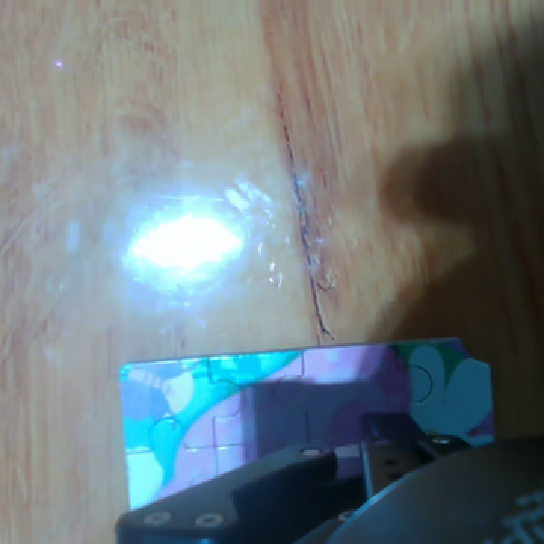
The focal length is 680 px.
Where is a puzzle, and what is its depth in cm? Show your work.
Location: (221, 408)
Opposite edges: (125, 436), (491, 403)
Apparent size = sqrt((491 - 125)**2 + (436 - 403)**2) = 367 px
True size ~ 12.0 cm
Depth = focal length * true size / apparent size = 680 * 12.0 / 367 = 22.2 cm
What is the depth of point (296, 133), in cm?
22.1
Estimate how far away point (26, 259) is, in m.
0.23
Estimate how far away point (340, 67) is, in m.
0.22
